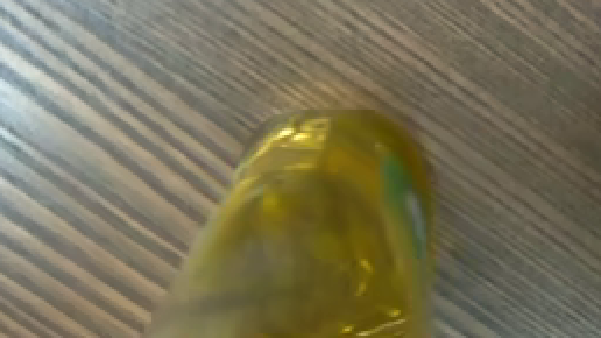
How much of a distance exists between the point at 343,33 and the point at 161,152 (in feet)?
0.172

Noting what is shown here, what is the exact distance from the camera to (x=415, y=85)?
0.561 feet

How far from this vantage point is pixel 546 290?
18.1cm

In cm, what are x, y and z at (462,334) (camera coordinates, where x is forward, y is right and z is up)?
(18.8, 4.1, -4.2)

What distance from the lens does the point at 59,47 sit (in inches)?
7.12

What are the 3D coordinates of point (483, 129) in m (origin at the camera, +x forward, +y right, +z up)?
(0.171, 0.042, 0.009)

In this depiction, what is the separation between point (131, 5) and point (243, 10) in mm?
26

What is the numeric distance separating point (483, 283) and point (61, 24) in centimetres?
11.7

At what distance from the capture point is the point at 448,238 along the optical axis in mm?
181

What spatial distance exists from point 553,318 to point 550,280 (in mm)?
10

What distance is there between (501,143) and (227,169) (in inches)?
2.56

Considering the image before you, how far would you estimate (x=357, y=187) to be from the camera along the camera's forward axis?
0.555ft

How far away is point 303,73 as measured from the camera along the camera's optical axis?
0.174m

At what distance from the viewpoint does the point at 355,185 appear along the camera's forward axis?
0.556 feet

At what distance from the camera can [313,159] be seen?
0.172m

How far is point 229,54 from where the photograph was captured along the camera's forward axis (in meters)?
0.175

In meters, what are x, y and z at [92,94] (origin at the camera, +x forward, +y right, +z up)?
(0.183, -0.049, 0.017)
